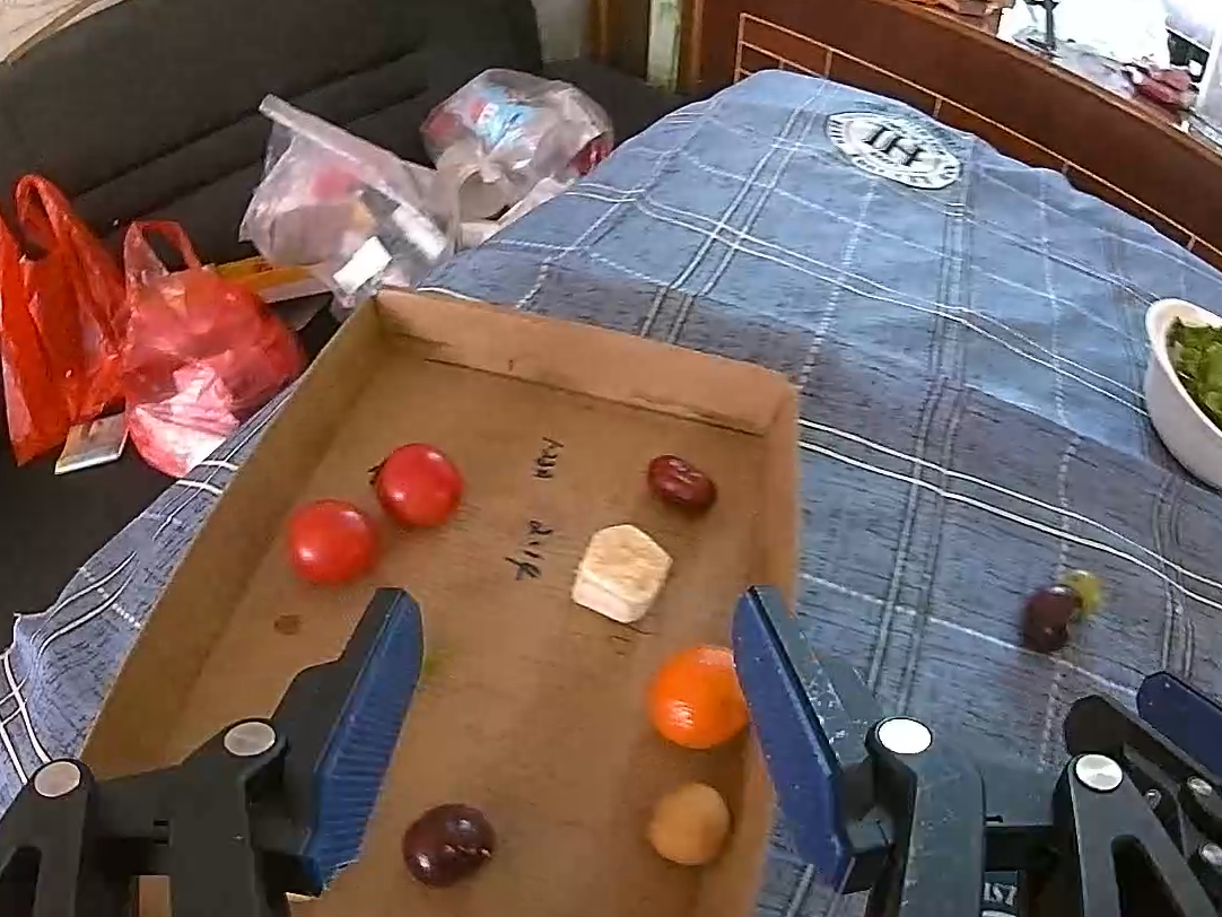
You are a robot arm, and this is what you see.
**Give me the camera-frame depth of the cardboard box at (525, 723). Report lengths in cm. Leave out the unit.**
22.7

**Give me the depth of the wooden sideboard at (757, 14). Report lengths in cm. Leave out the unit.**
97.5

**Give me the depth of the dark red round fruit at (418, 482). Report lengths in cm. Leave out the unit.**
26.5

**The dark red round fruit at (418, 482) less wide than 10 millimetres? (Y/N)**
N

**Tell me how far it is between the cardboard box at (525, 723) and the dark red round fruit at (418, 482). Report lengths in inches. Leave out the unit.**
3.9

